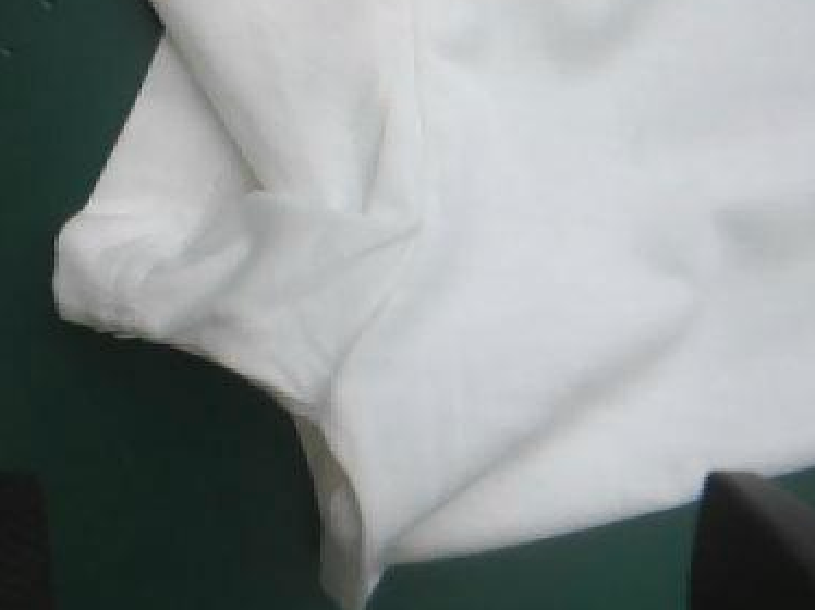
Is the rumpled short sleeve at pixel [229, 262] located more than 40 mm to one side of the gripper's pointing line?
No
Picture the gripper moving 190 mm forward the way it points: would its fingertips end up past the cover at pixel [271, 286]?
Yes
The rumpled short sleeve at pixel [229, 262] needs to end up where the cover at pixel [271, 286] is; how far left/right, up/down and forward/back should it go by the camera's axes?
Right: 9 mm, then down: 5 mm, then back: 7 mm
